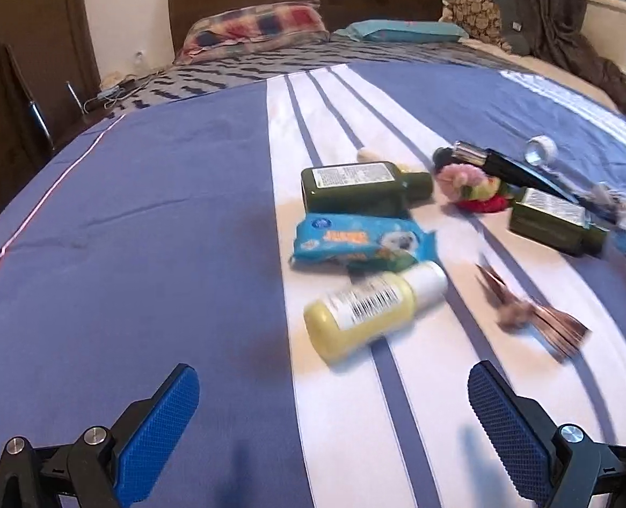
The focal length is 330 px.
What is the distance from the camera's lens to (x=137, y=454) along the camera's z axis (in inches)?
2.54

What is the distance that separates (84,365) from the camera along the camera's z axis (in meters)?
0.176

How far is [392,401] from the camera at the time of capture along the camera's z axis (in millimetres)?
143

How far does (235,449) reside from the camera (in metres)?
0.134

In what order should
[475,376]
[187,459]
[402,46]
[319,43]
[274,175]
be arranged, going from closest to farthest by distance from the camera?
[475,376] → [187,459] → [274,175] → [402,46] → [319,43]

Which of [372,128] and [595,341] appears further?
[372,128]

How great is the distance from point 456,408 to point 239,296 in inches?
5.65

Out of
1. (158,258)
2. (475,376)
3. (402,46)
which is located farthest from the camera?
(402,46)

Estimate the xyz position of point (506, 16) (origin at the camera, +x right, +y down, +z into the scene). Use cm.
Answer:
(87.8, -115.0, 106.0)

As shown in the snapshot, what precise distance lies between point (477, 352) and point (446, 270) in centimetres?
6.5

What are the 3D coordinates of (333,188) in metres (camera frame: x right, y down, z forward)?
(0.014, -0.048, 0.239)

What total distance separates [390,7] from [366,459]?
1959 millimetres

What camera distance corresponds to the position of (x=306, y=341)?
17.6 centimetres

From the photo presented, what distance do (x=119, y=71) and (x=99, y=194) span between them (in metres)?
1.767

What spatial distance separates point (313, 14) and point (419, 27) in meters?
0.484

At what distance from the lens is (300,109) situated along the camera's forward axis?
48.8 cm

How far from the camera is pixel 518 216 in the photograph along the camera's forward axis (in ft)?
0.700

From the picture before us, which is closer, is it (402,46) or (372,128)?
(372,128)

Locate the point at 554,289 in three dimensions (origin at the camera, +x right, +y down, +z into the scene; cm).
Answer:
(15.6, 2.1, 17.2)

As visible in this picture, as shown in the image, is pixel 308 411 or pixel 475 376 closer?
pixel 475 376

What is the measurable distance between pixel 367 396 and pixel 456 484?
0.062m

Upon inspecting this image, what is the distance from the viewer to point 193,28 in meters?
1.190

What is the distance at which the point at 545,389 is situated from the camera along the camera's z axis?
0.417 ft
